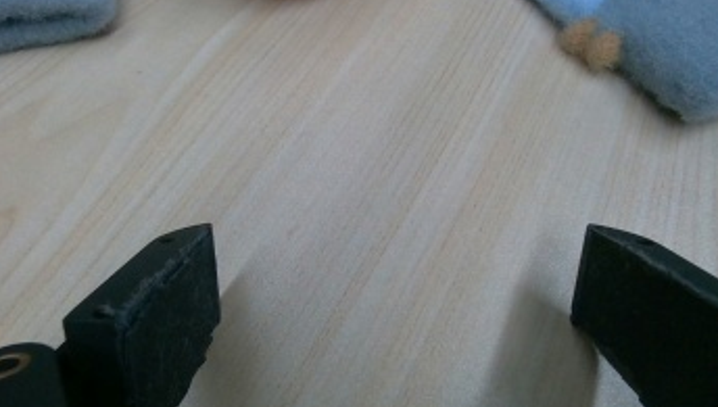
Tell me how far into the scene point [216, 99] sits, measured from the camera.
13.4cm

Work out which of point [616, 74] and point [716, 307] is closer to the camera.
point [716, 307]

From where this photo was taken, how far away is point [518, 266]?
10.9cm

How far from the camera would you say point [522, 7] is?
15.7cm

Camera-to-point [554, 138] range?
12.8cm

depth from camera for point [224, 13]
15.3cm

